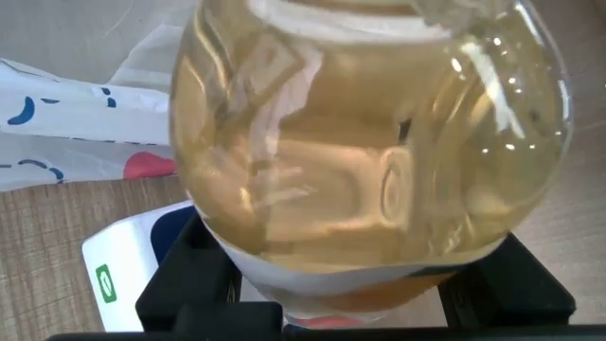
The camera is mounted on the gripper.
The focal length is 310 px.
Nearer to camera: the point at column 77, row 34, or the point at column 568, row 269?
The point at column 77, row 34 is closer to the camera.
Quick check: how far is the point at column 568, row 269 from the point at column 77, row 34?
~405 mm
